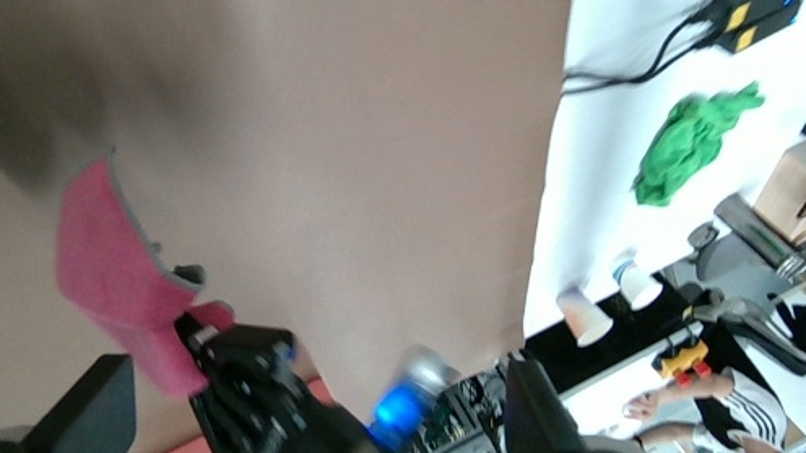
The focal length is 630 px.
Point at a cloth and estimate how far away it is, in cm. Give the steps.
Pixel: (117, 275)
Opposite edges: (64, 197), (204, 387)
Span in pixels = √((204 - 64)² + (387 - 197)²) = 236 px
Physical span ≈ 15.4 cm
Depth = focal length × physical span / span in pixels = 630 × 15.4 / 236 = 41.1 cm
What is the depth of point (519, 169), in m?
0.793
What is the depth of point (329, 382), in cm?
95.8
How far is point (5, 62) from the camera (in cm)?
43.5
